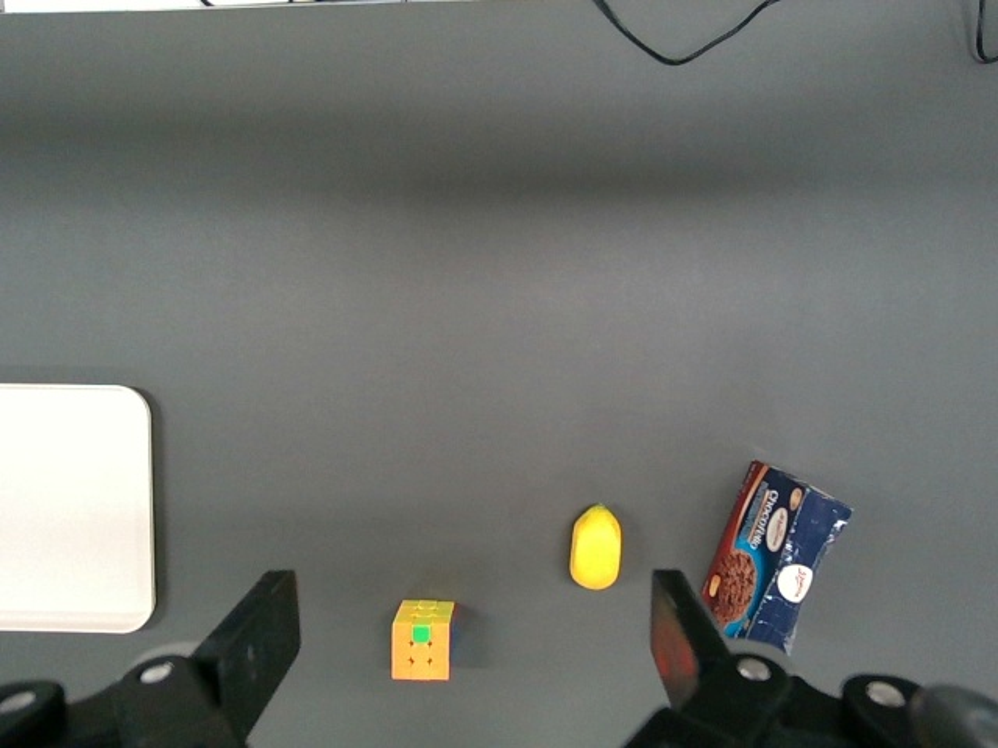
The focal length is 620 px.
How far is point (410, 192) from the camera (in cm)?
59.6
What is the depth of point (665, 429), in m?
0.600
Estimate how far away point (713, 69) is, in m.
0.580
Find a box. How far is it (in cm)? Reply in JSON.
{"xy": [785, 522], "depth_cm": 53.3}
